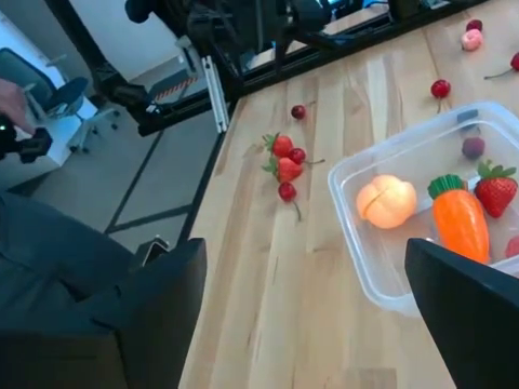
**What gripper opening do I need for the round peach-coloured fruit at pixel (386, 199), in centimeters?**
~5.0 centimeters

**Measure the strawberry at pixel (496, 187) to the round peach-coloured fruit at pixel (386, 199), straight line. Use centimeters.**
~9.2 centimeters

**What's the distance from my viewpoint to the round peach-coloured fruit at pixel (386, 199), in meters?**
~0.328 meters

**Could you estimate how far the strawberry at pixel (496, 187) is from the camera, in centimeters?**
~30.0 centimeters

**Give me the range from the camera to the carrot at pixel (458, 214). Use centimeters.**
~29.1 centimeters

